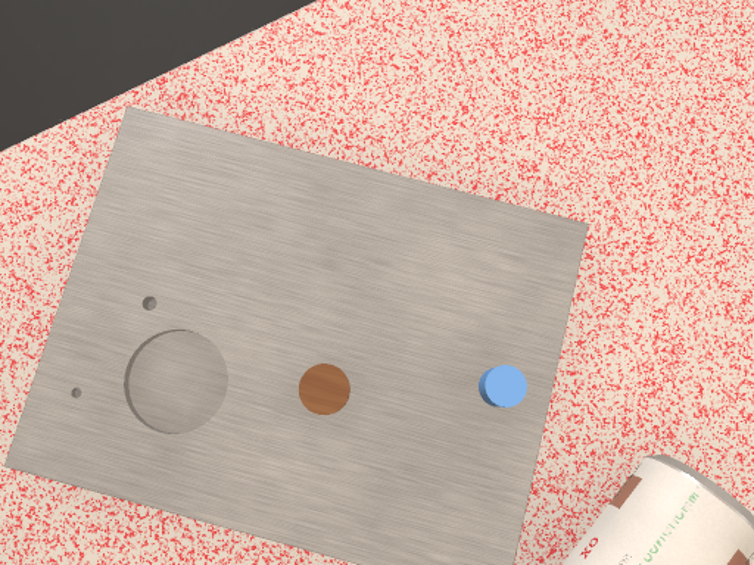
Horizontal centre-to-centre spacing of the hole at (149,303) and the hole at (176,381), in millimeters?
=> 36
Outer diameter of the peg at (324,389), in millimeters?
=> 21
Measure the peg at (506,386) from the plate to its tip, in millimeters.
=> 18
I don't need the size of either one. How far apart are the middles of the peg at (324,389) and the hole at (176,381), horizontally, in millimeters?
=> 64
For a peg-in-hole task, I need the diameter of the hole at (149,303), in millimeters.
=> 6
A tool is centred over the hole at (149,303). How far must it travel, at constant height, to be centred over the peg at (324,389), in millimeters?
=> 85
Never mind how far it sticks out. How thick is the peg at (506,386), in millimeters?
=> 17
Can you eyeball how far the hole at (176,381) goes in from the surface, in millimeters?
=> 6
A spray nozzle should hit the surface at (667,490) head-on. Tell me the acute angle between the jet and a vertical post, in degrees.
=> 47
